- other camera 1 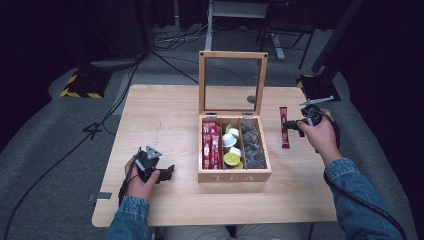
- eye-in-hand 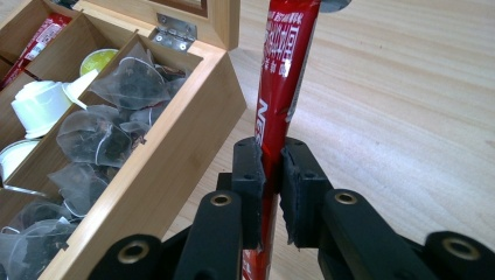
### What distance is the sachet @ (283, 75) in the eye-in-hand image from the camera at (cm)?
Somewhere near 8.0 centimeters.

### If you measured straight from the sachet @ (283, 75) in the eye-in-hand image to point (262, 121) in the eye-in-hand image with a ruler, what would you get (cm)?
Somewhere around 1.9 centimeters.

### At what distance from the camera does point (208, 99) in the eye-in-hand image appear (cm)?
Estimated at 17.8 centimeters.

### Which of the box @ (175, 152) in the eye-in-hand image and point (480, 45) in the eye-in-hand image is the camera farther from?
Point (480, 45) in the eye-in-hand image is the farther one.

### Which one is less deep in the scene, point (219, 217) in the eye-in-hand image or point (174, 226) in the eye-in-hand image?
Point (219, 217) in the eye-in-hand image.

